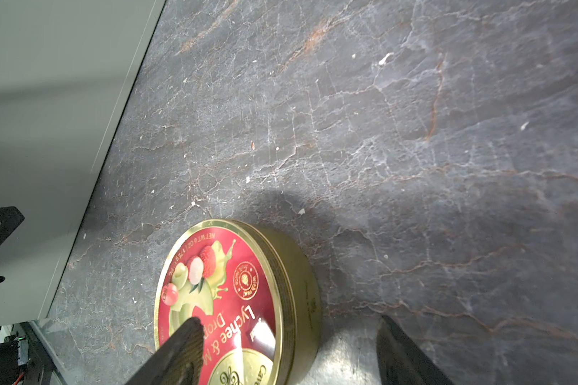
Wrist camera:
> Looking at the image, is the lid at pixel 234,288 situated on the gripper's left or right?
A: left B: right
A
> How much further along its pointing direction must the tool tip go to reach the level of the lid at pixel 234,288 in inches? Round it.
1 inch.
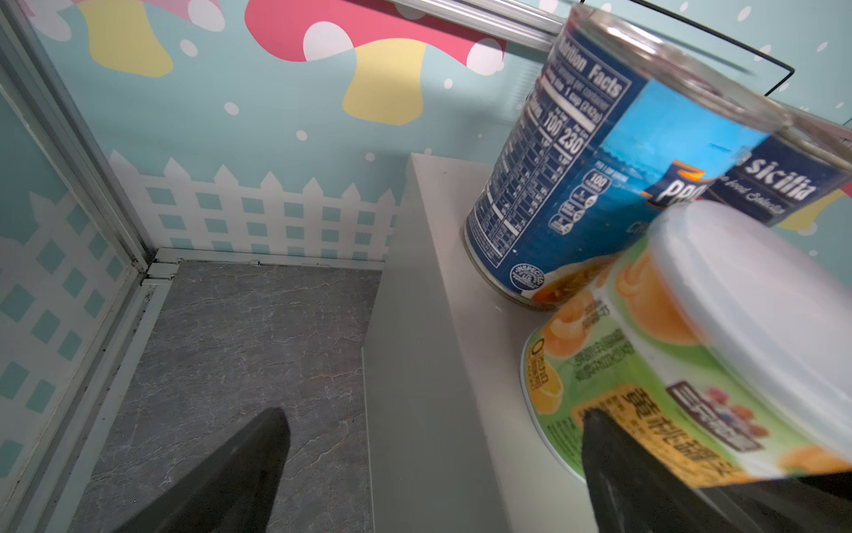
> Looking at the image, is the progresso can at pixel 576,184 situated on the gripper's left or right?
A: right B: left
A
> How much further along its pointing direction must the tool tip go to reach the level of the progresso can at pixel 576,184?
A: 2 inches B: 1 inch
A
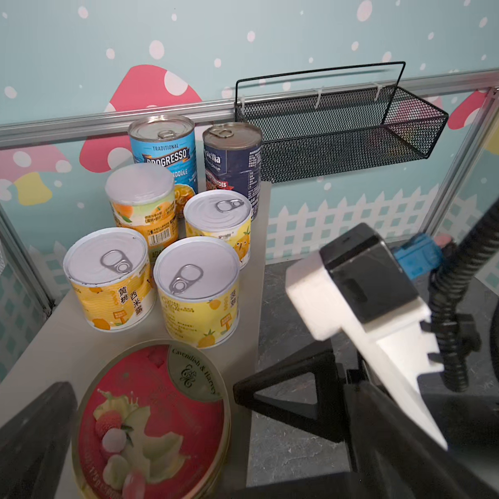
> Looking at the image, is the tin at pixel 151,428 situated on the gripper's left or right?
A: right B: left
B
